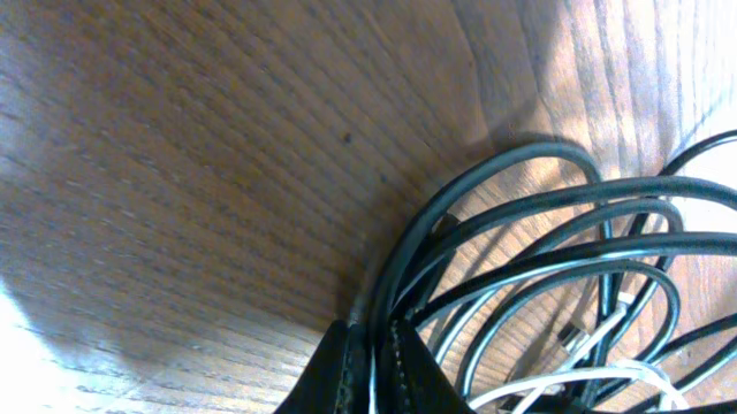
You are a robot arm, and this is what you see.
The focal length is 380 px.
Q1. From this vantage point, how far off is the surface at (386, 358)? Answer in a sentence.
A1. The surface at (386, 358) has a depth from the camera of 82 mm.

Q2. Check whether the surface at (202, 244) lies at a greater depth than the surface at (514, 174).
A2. no

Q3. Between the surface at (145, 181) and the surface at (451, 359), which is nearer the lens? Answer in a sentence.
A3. Comparing the surface at (451, 359) with the surface at (145, 181), the nearer to the camera is the surface at (145, 181).

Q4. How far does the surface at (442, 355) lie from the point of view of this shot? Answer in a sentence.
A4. Seen from the camera, the surface at (442, 355) lies at a depth of 121 mm.

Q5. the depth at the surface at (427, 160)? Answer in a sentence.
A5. In this image, the depth of the surface at (427, 160) is roughly 91 mm.

